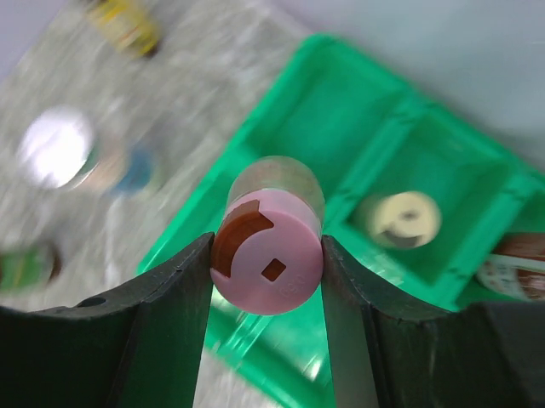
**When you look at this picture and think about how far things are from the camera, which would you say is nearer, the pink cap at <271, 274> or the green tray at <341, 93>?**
The pink cap

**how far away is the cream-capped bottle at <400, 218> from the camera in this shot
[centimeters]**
27.4 cm

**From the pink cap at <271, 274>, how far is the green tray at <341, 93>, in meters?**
0.313 m

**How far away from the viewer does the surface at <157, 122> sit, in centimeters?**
40.9 cm

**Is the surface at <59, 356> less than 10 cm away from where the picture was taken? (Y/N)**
Y

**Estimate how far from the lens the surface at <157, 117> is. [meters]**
0.410 m

